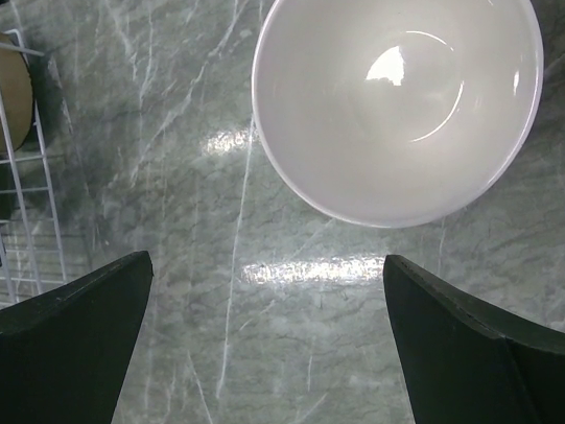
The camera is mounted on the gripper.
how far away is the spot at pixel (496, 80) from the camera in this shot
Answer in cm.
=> around 16.5 centimeters
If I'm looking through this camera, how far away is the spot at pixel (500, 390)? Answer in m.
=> around 0.069 meters
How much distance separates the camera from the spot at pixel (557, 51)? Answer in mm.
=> around 207 millimeters
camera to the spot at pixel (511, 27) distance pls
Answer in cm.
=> around 14.4 centimeters
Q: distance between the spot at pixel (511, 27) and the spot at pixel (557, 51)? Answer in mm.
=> around 88 millimeters
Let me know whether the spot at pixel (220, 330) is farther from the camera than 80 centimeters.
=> no
